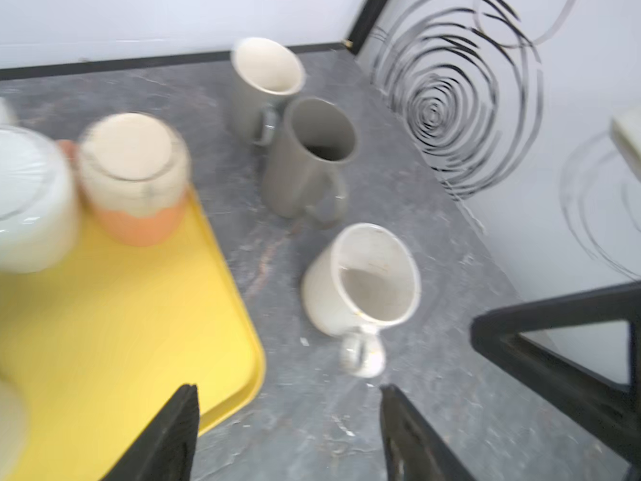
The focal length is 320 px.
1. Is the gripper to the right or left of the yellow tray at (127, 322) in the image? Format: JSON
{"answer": "right"}
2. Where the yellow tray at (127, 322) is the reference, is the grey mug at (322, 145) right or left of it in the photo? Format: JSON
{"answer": "right"}
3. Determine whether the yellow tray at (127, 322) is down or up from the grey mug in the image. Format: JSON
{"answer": "down"}
